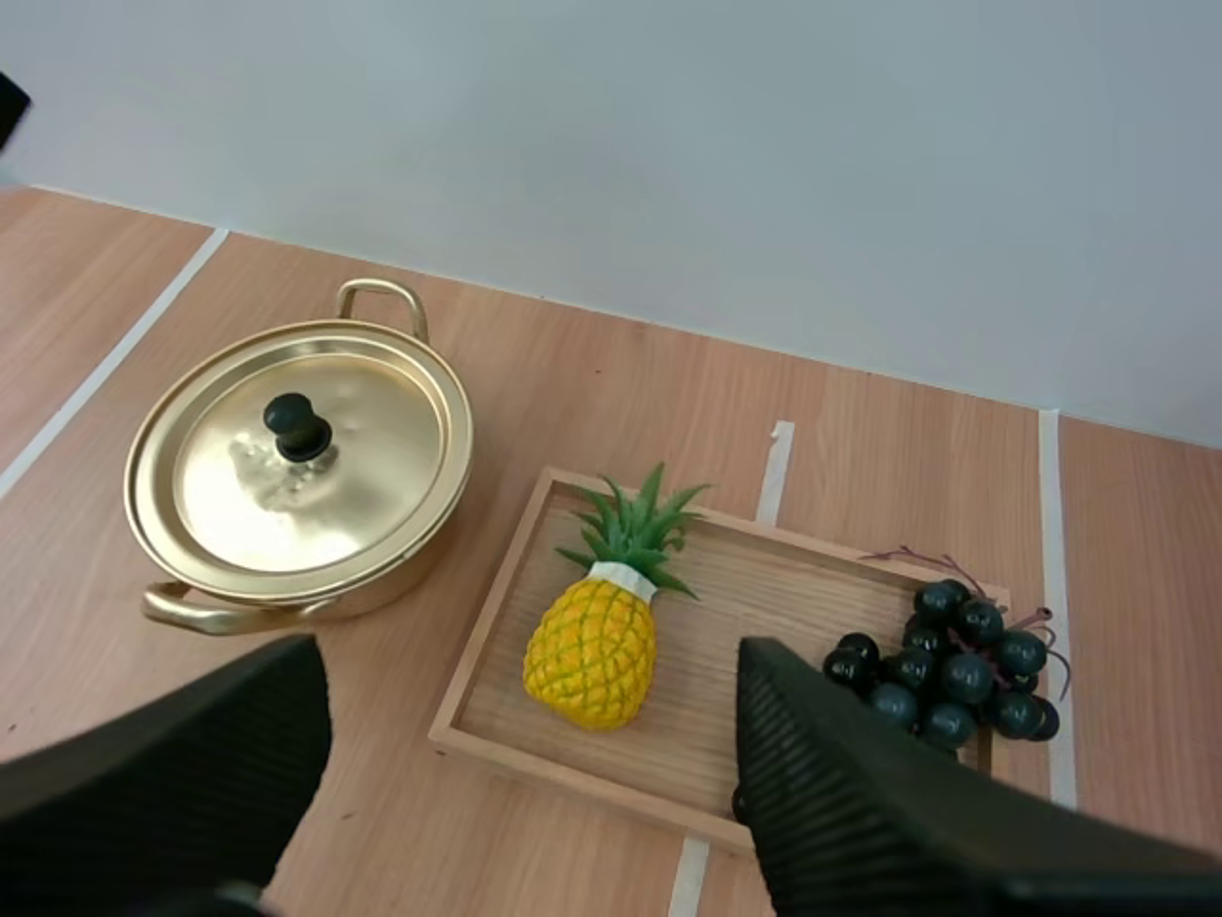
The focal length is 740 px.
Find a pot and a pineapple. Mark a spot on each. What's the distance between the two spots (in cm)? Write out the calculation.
Pot: at (298, 469), depth: about 36.0 cm
Pineapple: at (592, 650), depth: about 32.2 cm
Difference across the image: about 16.5 cm
Depth difference = 36.0 - 32.2 = 3.8 cm
Total distance = sqrt(difference across the image^2 + depth difference^2) = sqrt(16.5^2 + 3.8^2) = 16.9 cm
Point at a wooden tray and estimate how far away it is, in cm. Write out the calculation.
Pixel: (766, 581)
Edge pixels: (632, 812), (733, 518)
Apparent span = sqrt((733 - 632)^2 + (812 - 518)^2) = 311 px
Real span: about 15.7 cm
Depth = focal length * real span / apparent span = 740 * 15.7 / 311 = 37.4 cm
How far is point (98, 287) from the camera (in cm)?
53.4
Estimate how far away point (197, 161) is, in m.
0.519
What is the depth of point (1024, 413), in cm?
47.1
